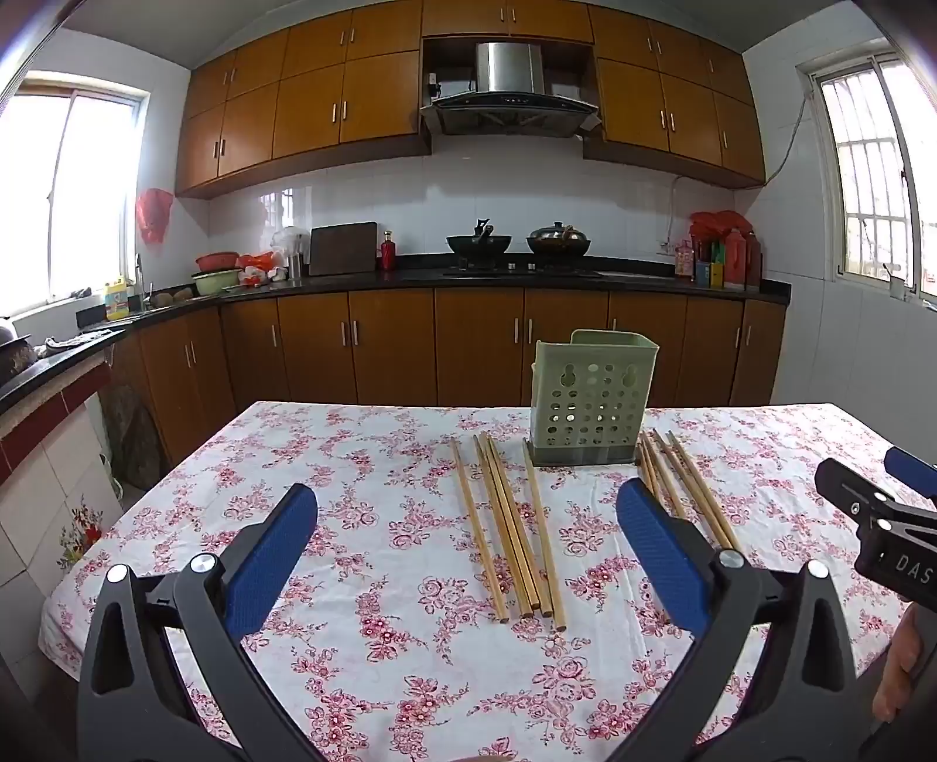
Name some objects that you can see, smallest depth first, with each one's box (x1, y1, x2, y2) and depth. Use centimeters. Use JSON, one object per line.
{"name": "wooden chopstick", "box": [473, 436, 532, 617], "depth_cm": 21.2}
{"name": "wooden chopstick", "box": [522, 439, 567, 632], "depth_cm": 22.4}
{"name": "wooden chopstick", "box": [483, 433, 541, 610], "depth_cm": 24.4}
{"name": "green plastic utensil holder", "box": [531, 330, 659, 467], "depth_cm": 36.0}
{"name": "stainless steel range hood", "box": [420, 42, 600, 137], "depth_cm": 125.6}
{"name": "black wok", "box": [447, 220, 511, 257], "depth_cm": 153.1}
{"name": "black wok", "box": [526, 237, 591, 257], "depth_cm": 155.6}
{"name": "red plastic bag", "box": [689, 210, 753, 240], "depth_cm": 165.2}
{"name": "black gas stove", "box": [449, 252, 601, 278], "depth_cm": 170.7}
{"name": "red bottle", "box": [380, 230, 396, 271], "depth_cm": 186.4}
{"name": "red plastic bag", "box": [237, 251, 273, 272], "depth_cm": 186.7}
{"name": "dark cutting board", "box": [309, 222, 378, 275], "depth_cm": 187.8}

